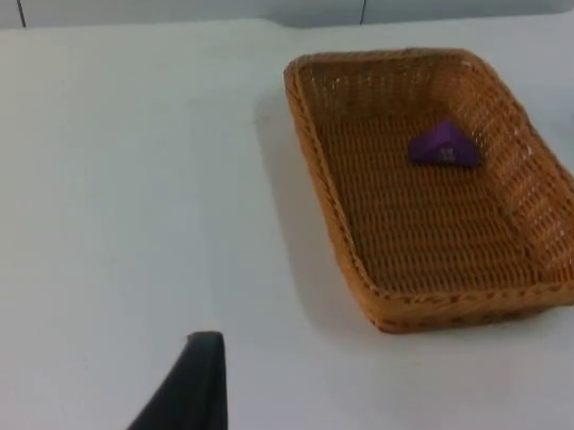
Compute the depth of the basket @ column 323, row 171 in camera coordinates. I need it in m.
Estimated at 0.518 metres.
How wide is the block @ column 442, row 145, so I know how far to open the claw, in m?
Best guess: 0.040 metres.
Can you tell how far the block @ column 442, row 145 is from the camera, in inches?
23.2 inches from the camera.
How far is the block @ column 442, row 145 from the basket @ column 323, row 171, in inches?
5.4 inches or so.
